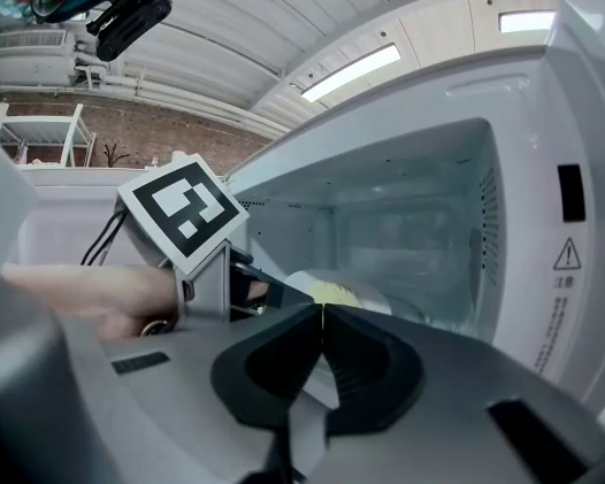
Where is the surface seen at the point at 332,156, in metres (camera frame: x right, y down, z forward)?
(0.017, -0.050, 0.092)

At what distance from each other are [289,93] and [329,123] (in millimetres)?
2453

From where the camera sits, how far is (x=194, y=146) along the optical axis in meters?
1.767

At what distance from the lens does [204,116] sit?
5.598 feet

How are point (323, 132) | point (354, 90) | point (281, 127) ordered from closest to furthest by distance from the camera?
point (323, 132)
point (354, 90)
point (281, 127)

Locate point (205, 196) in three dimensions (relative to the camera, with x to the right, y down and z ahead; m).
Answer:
(-0.084, -0.037, 0.138)

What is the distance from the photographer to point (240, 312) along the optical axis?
5.85 inches

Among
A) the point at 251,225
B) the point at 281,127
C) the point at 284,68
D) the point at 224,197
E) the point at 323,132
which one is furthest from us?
the point at 281,127

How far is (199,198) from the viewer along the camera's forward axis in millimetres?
133

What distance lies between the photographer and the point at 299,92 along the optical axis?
67.81 inches

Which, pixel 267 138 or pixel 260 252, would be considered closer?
pixel 260 252

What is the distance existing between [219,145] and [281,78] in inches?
44.74

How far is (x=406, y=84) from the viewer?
0.049 metres

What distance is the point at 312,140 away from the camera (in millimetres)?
98

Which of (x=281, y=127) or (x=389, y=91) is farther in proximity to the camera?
(x=281, y=127)

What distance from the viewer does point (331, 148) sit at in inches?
3.52

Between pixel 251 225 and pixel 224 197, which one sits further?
pixel 251 225

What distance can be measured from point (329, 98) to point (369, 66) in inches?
38.24

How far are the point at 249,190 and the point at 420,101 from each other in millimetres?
176

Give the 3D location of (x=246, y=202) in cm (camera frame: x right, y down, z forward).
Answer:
(-8.0, -5.4, 24.0)

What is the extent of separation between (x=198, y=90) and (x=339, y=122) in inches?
106.65

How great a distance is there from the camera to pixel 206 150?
6.107 ft
